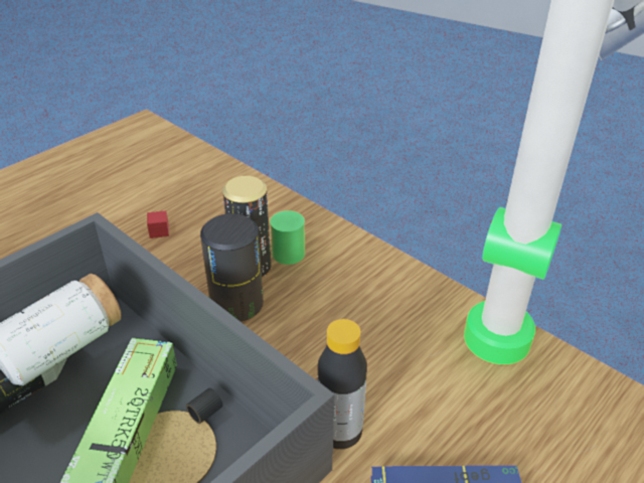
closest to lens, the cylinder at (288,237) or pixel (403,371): pixel (403,371)
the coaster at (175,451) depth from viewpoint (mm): 654
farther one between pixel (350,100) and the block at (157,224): pixel (350,100)
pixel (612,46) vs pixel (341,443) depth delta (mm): 226
